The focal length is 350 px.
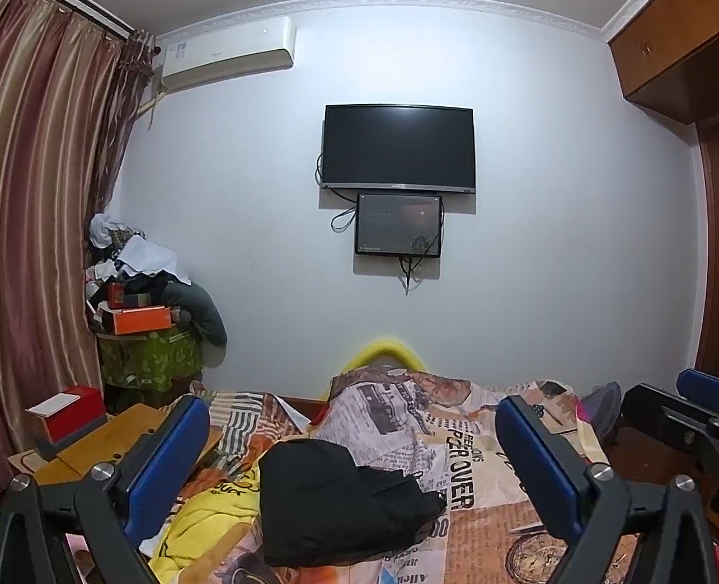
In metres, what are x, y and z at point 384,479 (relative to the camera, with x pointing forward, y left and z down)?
(0.620, -0.051, 0.376)

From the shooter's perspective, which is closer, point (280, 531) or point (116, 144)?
point (280, 531)

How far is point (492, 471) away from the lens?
0.552 metres

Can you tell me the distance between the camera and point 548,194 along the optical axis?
5.071 ft

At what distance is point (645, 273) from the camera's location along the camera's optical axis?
1.513 m

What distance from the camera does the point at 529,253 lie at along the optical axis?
1586 mm

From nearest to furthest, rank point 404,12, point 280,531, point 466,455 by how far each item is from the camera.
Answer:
point 280,531, point 466,455, point 404,12

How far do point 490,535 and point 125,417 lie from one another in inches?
37.64

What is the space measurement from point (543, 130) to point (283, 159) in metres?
1.398

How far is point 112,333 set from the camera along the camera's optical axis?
1.254 meters

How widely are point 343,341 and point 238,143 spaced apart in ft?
3.991

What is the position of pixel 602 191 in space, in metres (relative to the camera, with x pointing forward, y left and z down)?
(1.505, -1.349, -0.570)

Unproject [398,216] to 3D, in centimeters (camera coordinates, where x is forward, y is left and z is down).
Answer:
(156.0, -18.1, -35.0)

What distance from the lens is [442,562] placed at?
1.219 feet

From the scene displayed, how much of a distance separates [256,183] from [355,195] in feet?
1.734

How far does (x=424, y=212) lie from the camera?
1.547 meters

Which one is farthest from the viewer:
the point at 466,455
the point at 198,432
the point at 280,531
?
the point at 466,455

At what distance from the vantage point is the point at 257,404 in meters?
1.108

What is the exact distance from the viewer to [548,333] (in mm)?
1616

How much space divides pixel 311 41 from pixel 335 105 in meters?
0.534

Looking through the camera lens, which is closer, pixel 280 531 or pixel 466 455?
pixel 280 531

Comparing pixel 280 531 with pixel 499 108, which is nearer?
pixel 280 531

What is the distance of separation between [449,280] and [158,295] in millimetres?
1393
